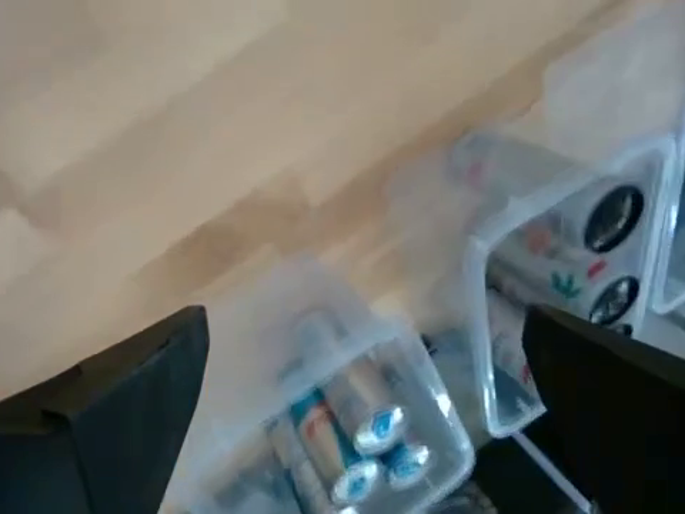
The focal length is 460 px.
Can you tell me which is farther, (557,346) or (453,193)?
(453,193)

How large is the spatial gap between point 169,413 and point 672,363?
90mm

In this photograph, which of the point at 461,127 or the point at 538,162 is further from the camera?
the point at 461,127

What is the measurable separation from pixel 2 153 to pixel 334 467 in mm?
331

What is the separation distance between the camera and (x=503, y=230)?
0.310 m

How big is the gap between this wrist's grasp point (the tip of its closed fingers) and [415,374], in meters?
0.317

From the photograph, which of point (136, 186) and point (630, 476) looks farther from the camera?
point (136, 186)

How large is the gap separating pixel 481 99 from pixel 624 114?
21.3cm

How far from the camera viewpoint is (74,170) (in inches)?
11.79

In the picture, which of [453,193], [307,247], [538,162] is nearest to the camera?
[538,162]

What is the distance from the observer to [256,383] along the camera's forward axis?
0.466 meters

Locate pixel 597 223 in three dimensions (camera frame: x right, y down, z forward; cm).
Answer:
(17.9, -2.4, 33.4)

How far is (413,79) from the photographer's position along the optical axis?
0.385 meters

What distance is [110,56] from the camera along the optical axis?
28.0 centimetres

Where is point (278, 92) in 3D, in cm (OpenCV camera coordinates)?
(-4.7, -12.1, 33.9)

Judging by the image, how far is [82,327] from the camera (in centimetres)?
35.3

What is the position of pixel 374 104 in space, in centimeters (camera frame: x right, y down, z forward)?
(2.6, -12.4, 38.0)

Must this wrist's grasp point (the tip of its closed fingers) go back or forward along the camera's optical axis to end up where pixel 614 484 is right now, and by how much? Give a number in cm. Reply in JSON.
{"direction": "back", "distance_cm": 2.4}

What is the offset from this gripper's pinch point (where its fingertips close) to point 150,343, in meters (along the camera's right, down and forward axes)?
(-0.041, -0.003, -0.025)

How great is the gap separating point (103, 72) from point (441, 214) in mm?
323

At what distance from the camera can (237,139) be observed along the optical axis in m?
0.341

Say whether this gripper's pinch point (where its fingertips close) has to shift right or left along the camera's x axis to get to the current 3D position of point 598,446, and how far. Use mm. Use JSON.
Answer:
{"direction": "right", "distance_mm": 43}

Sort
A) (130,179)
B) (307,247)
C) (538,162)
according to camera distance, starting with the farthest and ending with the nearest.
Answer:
(307,247), (538,162), (130,179)

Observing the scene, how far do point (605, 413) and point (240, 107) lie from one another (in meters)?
0.305

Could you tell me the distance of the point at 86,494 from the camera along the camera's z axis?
2.40 inches

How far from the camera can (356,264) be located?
1.485ft

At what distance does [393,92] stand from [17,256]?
30.7 centimetres
